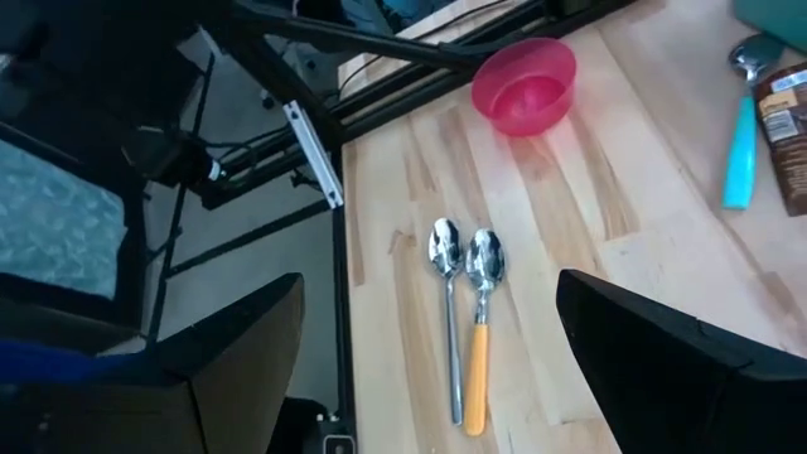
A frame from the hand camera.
How far off is the brown food packet at column 779, row 93 from whoever took this picture? Say it as you would aloud.
=> thirty-four centimetres
Compute the x-y correction (gripper frame, no approach) needed to point the gripper at the brown food packet at column 779, row 93. Say it as you would aloud.
=> right by thirty-one centimetres, up by four centimetres
wrist camera: gripper needs up or down to point at the yellow handle at column 477, row 373?
=> down
Left or right: where is the yellow handle at column 477, row 373 relative to the jaws?
=> right
How far are you from the thin metal utensil at column 444, row 240? Measure from the fingertips. Say it as you would aloud.
=> thirty-three centimetres
Along the gripper's axis, how far is the yellow handle at column 477, row 373 ahead of the jaws? Say it as you would aloud.
=> twenty-one centimetres
